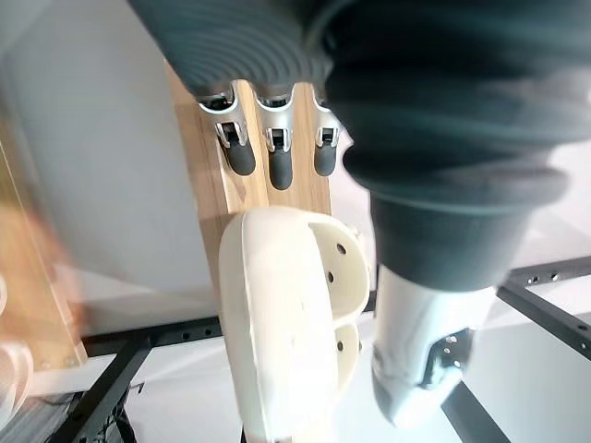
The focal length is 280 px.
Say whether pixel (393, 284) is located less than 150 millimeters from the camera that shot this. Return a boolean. true
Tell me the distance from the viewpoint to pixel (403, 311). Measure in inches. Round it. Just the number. 3
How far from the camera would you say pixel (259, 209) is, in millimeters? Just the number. 124
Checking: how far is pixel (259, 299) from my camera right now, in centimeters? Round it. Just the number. 10
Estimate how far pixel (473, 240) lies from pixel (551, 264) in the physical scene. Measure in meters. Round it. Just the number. 0.64
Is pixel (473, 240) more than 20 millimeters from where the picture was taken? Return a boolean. true
